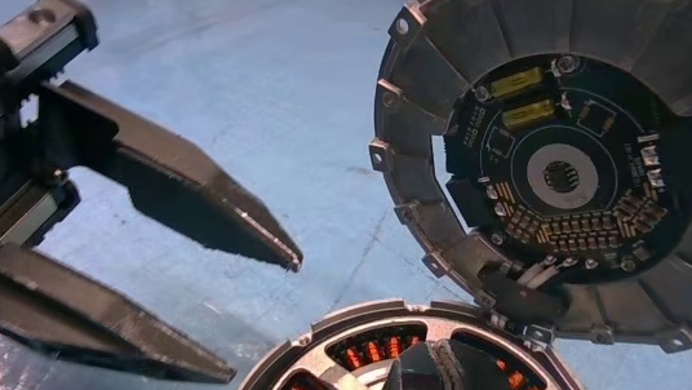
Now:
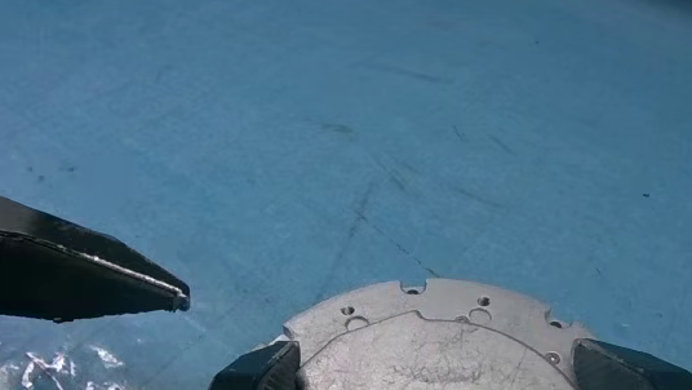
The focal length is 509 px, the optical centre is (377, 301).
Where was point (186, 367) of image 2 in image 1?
[229, 354]
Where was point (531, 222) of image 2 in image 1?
hidden
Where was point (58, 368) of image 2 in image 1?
hidden
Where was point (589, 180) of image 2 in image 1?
hidden
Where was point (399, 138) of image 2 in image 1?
hidden
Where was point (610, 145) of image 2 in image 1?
hidden
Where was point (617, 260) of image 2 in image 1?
hidden
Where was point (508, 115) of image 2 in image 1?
hidden
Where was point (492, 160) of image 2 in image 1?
hidden
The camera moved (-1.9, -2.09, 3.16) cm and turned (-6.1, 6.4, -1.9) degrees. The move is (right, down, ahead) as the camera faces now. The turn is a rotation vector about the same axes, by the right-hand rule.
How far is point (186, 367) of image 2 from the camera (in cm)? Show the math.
In image 1: (229, 354)
Lens distortion: small
With the camera's turn undone = (229, 354) rotated by (6.1, -6.4, 1.9) degrees = (165, 295)
Disparity in y = 295 - 367 = -72 px
Pixels from centre = 295 - 301 = -6 px
Depth = (focal length × move down - pixels from centre × move ahead) / disparity = (509 × (-2.09) - (-6) × 3.16) / (-72) = (-1063.81 - (-18.96)) / (-72) = -1044.85 / (-72) = 14.5 cm
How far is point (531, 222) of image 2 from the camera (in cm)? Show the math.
In image 1: hidden, so can't triangulate
Depth by eye ≈ 19.6 cm
